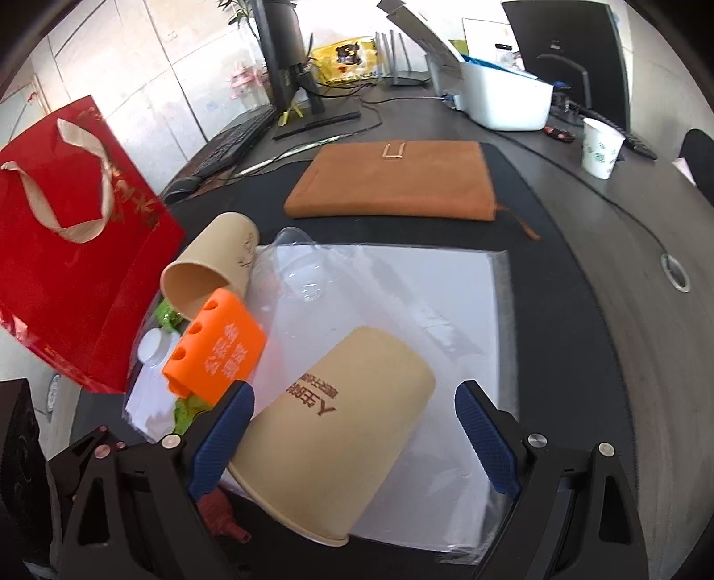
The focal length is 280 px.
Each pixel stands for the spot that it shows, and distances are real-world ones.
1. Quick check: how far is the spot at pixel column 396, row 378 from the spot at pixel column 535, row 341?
0.115 meters.
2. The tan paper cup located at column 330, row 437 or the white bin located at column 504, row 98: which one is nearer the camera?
The tan paper cup.
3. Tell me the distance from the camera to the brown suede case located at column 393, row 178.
0.259 meters.
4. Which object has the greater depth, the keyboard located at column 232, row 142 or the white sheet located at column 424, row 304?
The keyboard.
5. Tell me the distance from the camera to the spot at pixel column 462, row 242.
0.218 meters.
